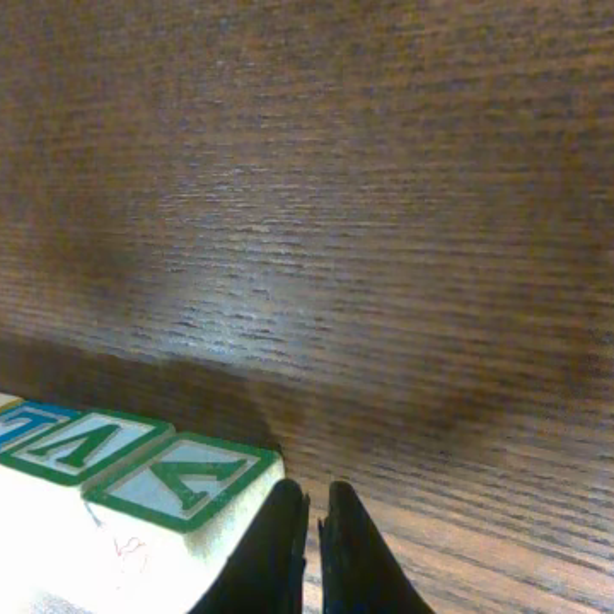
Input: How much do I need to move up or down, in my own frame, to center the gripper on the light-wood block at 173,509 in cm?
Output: 0.3 centimetres down
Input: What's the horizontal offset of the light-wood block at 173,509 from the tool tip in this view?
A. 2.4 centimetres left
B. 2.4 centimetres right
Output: A.
